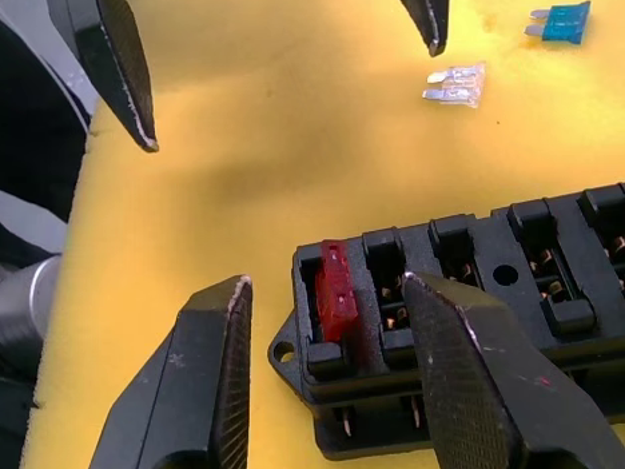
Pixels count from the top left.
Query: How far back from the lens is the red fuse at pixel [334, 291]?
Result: 10.9 centimeters
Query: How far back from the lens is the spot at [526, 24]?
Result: 19.7 centimeters
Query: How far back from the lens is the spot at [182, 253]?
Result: 16.6 centimeters
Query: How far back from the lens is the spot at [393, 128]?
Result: 18.0 centimeters
